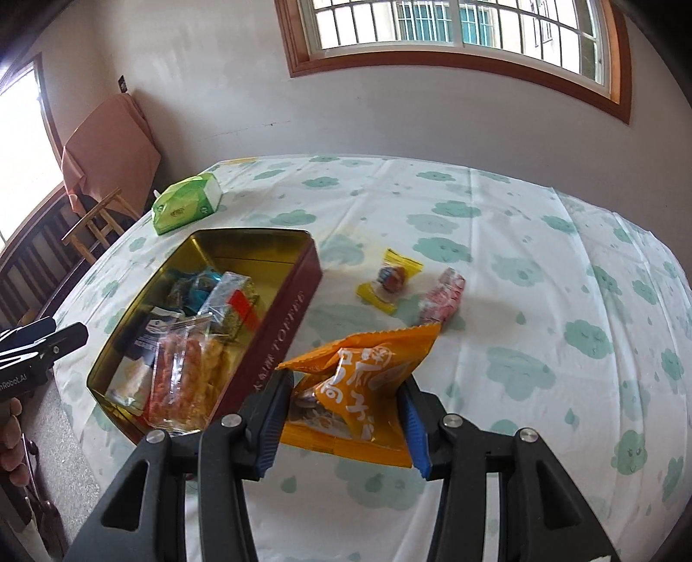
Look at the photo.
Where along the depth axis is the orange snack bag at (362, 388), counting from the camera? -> Around 9.4 cm.
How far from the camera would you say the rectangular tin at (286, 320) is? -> It's 21.4 cm away.
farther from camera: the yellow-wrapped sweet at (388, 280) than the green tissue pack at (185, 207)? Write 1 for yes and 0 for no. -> 0
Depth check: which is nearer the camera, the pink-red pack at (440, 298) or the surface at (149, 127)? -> It looks like the pink-red pack at (440, 298) is nearer.
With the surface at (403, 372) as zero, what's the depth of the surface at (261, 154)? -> About 125.1 cm further away.
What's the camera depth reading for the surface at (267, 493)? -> Approximately 14.6 cm.
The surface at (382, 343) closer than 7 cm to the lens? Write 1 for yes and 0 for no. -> 0
